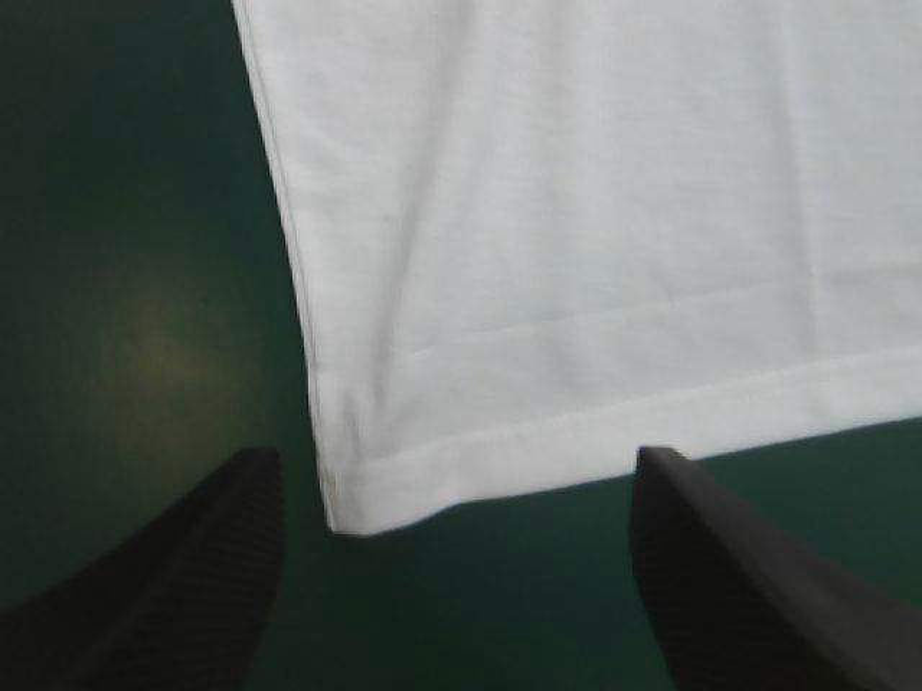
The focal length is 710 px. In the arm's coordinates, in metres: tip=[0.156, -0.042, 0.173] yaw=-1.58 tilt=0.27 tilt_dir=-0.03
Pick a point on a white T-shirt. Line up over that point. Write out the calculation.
White T-shirt: at (594, 229)
Where the gripper would land: (458, 381)
Offset right in the image ≈ 0.043 m
Offset up in the image ≈ 0.045 m
Image right, in the arm's axes = (cos(yaw), sin(yaw)) = (cos(-1.58), sin(-1.58)) = (-0.009, -1.000)
Image up, in the arm's axes = (-sin(yaw), cos(yaw)) = (1.000, -0.009)
Move = offset right × image right + offset up × image up = 0.043 × (-0.009, -1.000) + 0.045 × (1.000, -0.009) = (0.045, -0.043) m
Goal = tip + move = (0.156, -0.042) + (0.045, -0.043) = (0.201, -0.085) m
Length of the move = √(0.045² + (-0.043)²) = 0.062 m
Lined up already (within 0.02 m)? 0.062 ≥ 0.02, so no
